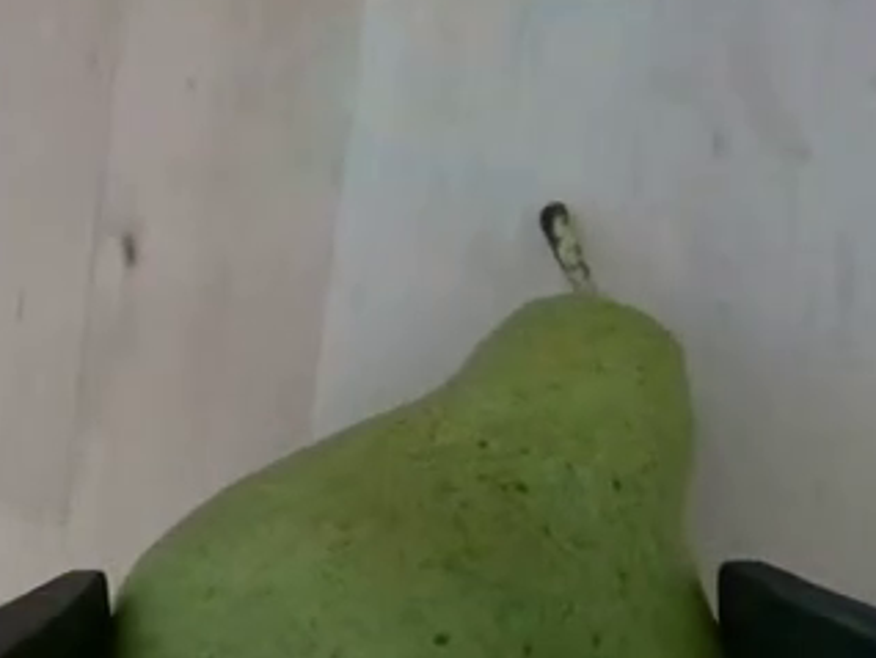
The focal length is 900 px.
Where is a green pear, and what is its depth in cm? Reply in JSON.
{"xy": [431, 620], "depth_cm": 8.5}
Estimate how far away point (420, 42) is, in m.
0.142
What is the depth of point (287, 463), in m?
0.102
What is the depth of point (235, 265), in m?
0.155
